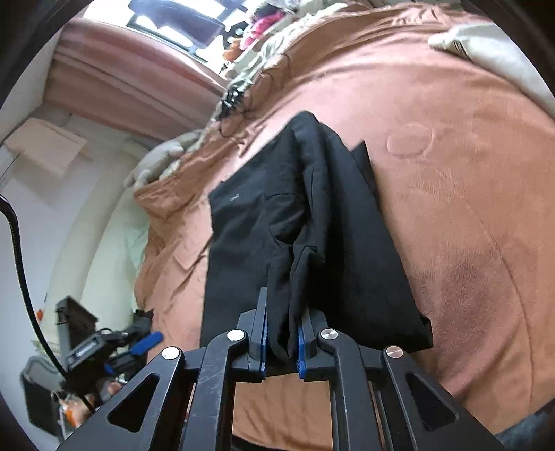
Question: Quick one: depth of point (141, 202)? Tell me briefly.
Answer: Roughly 99.8 cm from the viewpoint.

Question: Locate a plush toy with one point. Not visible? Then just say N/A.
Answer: (160, 160)

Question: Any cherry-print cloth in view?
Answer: No

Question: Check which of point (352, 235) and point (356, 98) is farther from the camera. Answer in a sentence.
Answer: The more distant is point (356, 98).

